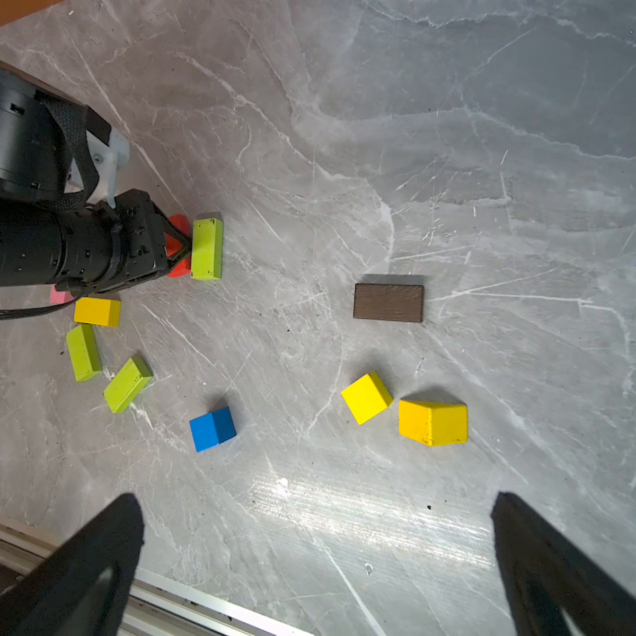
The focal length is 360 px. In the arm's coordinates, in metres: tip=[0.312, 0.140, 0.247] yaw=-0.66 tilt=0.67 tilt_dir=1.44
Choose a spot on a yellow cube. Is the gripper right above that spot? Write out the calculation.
Yellow cube: at (431, 422)
Spot straight below the gripper: (412, 396)
Offset right in the image ~ 0.017 m
Offset up in the image ~ -0.015 m
Image right, in the arm's axes = (cos(yaw), sin(yaw)) = (cos(-0.66), sin(-0.66)) = (0.790, -0.613)
Image up, in the arm's axes = (-sin(yaw), cos(yaw)) = (0.613, 0.790)
Move = offset right * image right + offset up * image up = 0.017 * (0.790, -0.613) + (-0.015) * (0.613, 0.790) = (0.004, -0.022) m
New position = tip + move = (0.312, 0.140) + (0.004, -0.022) = (0.316, 0.118) m
Length of the move = sqrt(0.004**2 + (-0.022)**2) = 0.022 m
Lined up (within 0.02 m)? 0.022 >= 0.02, so no
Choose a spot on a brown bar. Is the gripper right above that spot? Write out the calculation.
Brown bar: at (382, 301)
Spot straight below the gripper: (412, 396)
Offset right in the image ~ -0.022 m
Offset up in the image ~ 0.078 m
Image right, in the arm's axes = (cos(yaw), sin(yaw)) = (cos(-0.66), sin(-0.66)) = (0.790, -0.613)
Image up, in the arm's axes = (-sin(yaw), cos(yaw)) = (0.613, 0.790)
Move = offset right * image right + offset up * image up = -0.022 * (0.790, -0.613) + 0.078 * (0.613, 0.790) = (0.030, 0.075) m
New position = tip + move = (0.312, 0.140) + (0.030, 0.075) = (0.342, 0.215) m
Length of the move = sqrt(0.030**2 + 0.075**2) = 0.081 m
Lined up (within 0.02 m)? 0.081 >= 0.02, so no
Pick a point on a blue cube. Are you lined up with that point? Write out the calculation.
Blue cube: at (212, 429)
Spot straight below the gripper: (412, 396)
Offset right in the image ~ -0.187 m
Offset up in the image ~ -0.035 m
Image right, in the arm's axes = (cos(yaw), sin(yaw)) = (cos(-0.66), sin(-0.66)) = (0.790, -0.613)
Image up, in the arm's axes = (-sin(yaw), cos(yaw)) = (0.613, 0.790)
Move = offset right * image right + offset up * image up = -0.187 * (0.790, -0.613) + (-0.035) * (0.613, 0.790) = (-0.169, 0.087) m
New position = tip + move = (0.312, 0.140) + (-0.169, 0.087) = (0.143, 0.227) m
Length of the move = sqrt((-0.169)**2 + 0.087**2) = 0.190 m
Lined up (within 0.02 m)? 0.190 >= 0.02, so no
